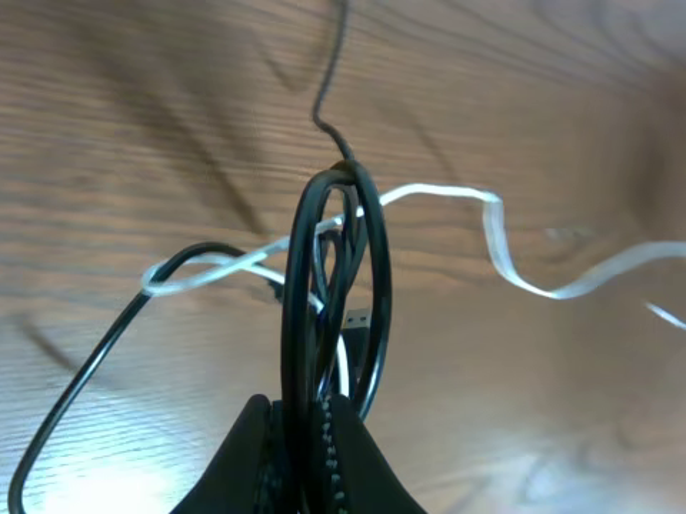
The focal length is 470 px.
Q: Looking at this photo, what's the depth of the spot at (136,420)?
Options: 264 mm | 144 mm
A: 264 mm
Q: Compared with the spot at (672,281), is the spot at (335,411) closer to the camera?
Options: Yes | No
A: Yes
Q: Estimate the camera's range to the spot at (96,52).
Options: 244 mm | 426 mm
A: 244 mm
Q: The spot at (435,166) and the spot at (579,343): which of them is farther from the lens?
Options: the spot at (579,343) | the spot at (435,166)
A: the spot at (579,343)
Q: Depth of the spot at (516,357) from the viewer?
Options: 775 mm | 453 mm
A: 453 mm
